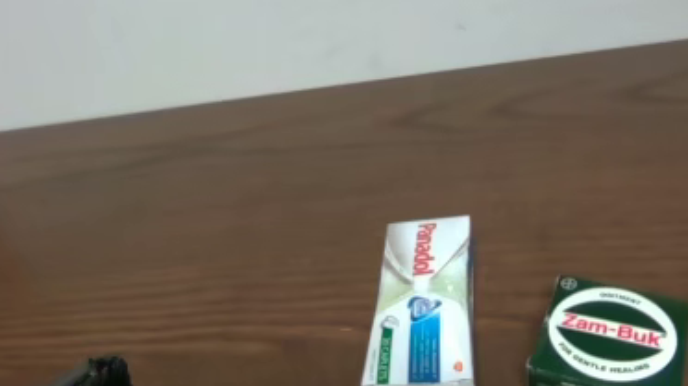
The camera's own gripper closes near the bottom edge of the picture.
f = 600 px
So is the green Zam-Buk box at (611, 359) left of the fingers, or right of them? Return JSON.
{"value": "right"}

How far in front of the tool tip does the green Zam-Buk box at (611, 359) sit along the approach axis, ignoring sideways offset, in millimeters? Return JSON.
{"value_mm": 127}

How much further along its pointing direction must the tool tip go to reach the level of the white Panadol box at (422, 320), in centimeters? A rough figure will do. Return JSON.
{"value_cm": 16}

